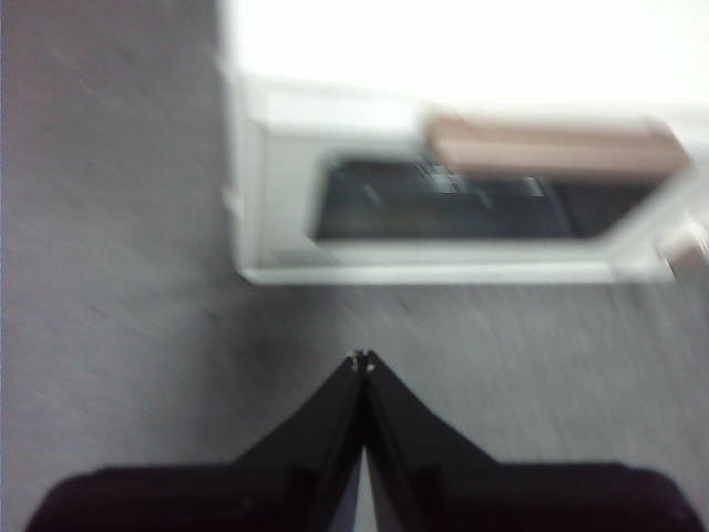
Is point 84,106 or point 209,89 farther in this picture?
point 209,89

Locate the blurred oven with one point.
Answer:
(466, 188)

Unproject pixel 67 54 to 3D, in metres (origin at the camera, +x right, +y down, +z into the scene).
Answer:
(-0.266, -0.191, 0.454)

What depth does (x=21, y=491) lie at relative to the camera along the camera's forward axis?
293 mm

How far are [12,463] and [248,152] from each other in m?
0.24

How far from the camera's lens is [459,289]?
423 mm

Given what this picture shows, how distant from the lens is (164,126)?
1.439ft

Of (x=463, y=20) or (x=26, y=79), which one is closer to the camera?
(x=463, y=20)

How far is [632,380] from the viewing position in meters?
0.42

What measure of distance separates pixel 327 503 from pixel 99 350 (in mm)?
313

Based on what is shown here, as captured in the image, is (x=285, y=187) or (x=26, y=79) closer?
(x=285, y=187)

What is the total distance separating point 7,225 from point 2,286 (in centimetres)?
5.0

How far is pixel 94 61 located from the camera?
45.7 centimetres

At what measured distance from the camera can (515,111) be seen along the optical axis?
0.24 metres

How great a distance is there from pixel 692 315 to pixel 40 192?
56.5 centimetres

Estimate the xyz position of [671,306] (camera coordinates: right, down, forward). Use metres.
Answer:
(0.285, 0.037, 0.466)

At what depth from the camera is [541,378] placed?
40.0 cm

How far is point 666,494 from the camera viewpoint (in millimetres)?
53
